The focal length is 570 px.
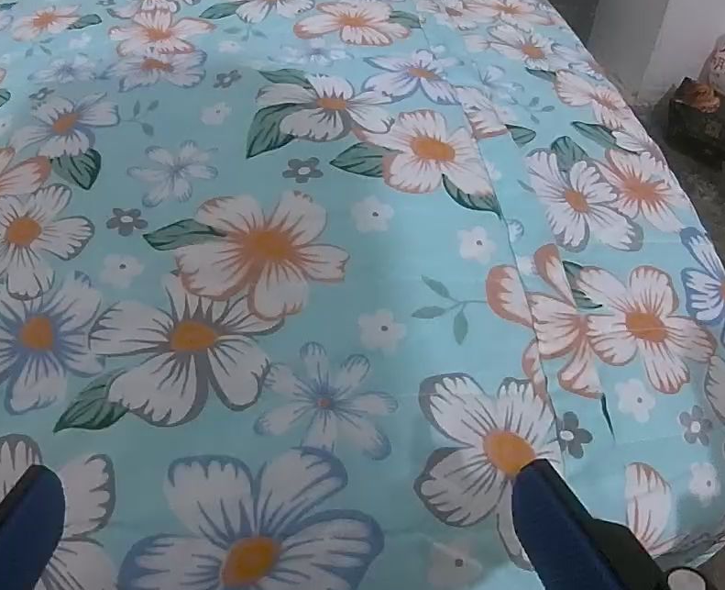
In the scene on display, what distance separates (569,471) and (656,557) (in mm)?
56

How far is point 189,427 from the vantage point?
0.178m

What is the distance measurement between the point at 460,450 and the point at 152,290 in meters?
0.132

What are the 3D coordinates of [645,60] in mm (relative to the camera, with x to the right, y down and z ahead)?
(734, -590, 1211)

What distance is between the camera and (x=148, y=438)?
17.3cm

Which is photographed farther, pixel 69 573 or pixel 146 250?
pixel 146 250

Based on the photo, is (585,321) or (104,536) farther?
(585,321)

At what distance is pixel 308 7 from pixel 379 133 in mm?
170

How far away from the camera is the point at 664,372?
216 millimetres

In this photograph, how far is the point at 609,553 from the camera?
0.076 m

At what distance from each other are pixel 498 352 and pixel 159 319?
13.0 centimetres

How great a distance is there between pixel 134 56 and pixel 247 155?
0.144m

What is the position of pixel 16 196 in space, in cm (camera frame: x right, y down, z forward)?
(-17.0, -5.1, 23.9)

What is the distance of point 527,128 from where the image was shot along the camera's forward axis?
0.314 meters

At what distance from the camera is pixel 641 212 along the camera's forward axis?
0.912 ft

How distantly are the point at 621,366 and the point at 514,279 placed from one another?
59mm

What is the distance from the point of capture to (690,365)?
22.0 centimetres

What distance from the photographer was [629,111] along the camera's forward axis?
0.347 metres

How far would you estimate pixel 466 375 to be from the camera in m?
0.202

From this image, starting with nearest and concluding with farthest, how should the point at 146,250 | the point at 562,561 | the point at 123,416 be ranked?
the point at 562,561
the point at 123,416
the point at 146,250

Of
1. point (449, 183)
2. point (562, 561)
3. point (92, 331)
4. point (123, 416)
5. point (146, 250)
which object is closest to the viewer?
point (562, 561)

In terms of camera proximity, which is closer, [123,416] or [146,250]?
[123,416]

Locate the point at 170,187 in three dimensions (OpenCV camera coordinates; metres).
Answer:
(-0.089, -0.051, 0.249)
